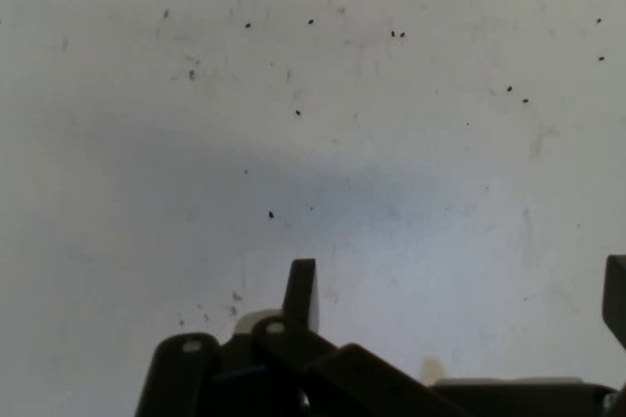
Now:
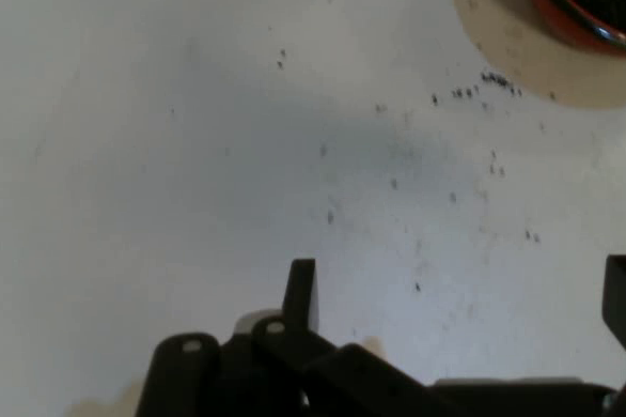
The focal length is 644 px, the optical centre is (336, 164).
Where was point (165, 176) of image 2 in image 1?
[9, 83]
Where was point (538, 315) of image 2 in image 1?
[423, 105]
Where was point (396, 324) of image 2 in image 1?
[287, 153]
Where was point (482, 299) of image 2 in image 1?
[365, 107]
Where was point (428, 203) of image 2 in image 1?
[288, 34]
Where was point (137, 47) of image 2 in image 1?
out of view
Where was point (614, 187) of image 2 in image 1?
out of view
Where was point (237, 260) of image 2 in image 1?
[109, 141]
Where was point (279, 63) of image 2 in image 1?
out of view
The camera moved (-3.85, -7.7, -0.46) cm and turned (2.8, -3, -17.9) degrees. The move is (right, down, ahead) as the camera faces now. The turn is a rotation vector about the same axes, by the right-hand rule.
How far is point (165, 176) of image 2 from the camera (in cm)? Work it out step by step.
In image 1: (9, 83)
Lens distortion: small
Without the rotation = (9, 83) rotated by (-2.8, 3, 17.9) degrees = (87, 28)
Parallax in y = 28 − 176 = -148 px
Pixels from centre = 28 − 164 = -136 px
Depth = (focal length × move down − pixels from centre × move ahead) ÷ parallax = (644 × (-7.7) − (-136) × (-0.46)) ÷ (-148) = (-4958.8 − 62.56) ÷ (-148) = -5021.36 ÷ (-148) = 33.9 cm
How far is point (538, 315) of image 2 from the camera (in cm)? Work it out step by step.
In image 1: (423, 105)
Lens distortion: small
Without the rotation = (423, 105) rotated by (-2.8, 3, 17.9) degrees = (466, 171)
Parallax in y = 171 − 315 = -144 px
Pixels from centre = 171 − 164 = 7 px
Depth = (focal length × move down − pixels from centre × move ahead) ÷ parallax = (644 × (-7.7) − 7 × (-0.46)) ÷ (-144) = (-4958.8 − (-3.22)) ÷ (-144) = -4955.58 ÷ (-144) = 34.4 cm
